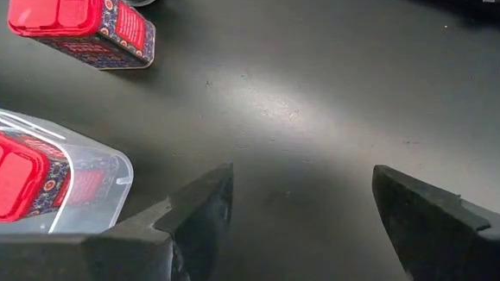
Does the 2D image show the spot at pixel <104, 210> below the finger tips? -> Yes.
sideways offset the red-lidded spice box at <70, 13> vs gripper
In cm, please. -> It comes to 15.4 cm left.
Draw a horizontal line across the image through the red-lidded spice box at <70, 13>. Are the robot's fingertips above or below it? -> In the image, the robot's fingertips are below the red-lidded spice box at <70, 13>.
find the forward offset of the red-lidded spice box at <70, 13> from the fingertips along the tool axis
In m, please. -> Roughly 0.112 m ahead of the tips.
